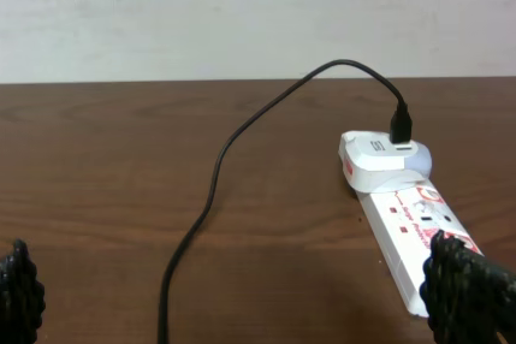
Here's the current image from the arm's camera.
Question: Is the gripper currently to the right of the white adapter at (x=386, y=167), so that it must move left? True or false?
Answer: False

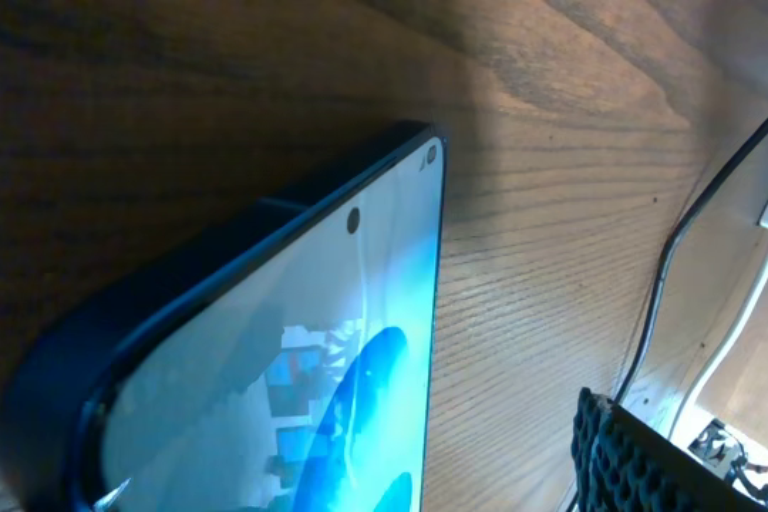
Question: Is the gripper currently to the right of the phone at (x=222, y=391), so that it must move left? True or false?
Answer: True

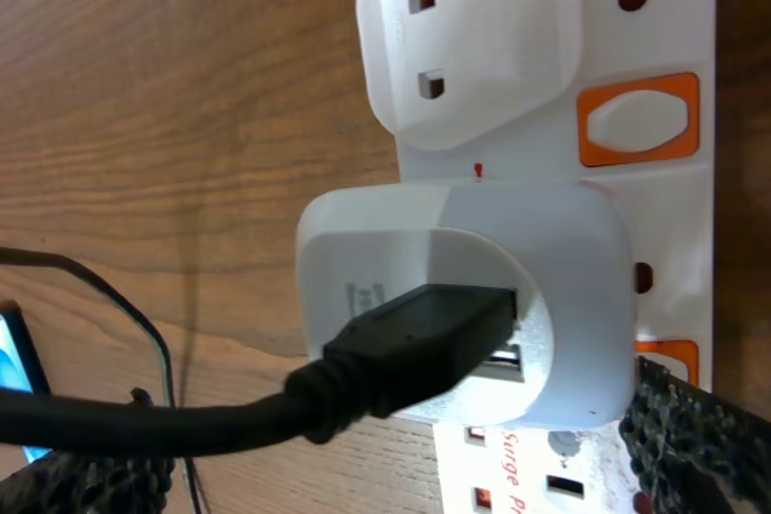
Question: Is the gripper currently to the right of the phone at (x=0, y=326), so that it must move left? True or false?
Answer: True

